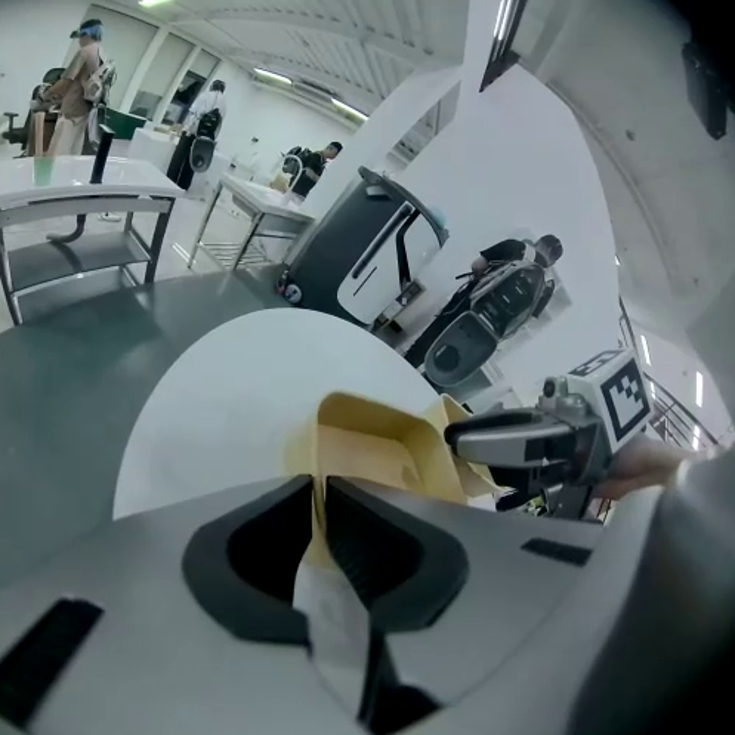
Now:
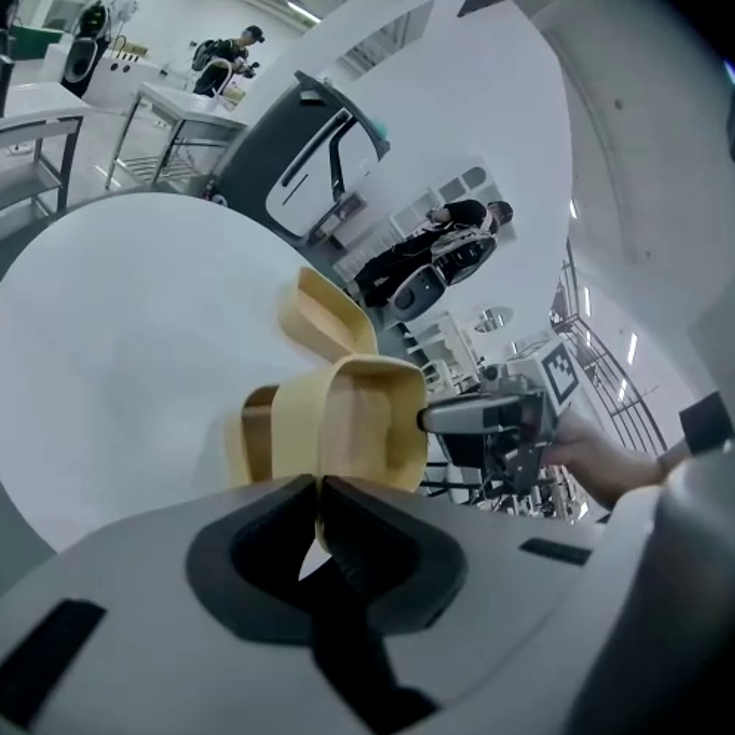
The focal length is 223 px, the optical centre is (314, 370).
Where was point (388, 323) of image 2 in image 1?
hidden
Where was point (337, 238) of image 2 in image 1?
[397, 322]
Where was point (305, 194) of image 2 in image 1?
[374, 285]
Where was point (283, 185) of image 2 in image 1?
[353, 277]
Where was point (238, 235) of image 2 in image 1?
[366, 355]
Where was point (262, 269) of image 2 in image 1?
[393, 394]
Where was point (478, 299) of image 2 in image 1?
[542, 371]
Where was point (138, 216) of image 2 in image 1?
[282, 338]
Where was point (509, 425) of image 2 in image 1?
moved
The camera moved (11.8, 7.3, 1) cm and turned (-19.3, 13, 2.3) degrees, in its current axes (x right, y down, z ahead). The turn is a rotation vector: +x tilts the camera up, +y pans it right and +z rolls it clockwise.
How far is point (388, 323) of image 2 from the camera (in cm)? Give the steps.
Same point in image 1: hidden, so can't triangulate
Depth by eye ≈ 256.3 cm
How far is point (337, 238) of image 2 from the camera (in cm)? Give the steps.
Same point in image 1: (397, 322)
Lens distortion: too large to triangulate
Depth by eye ≈ 234.9 cm
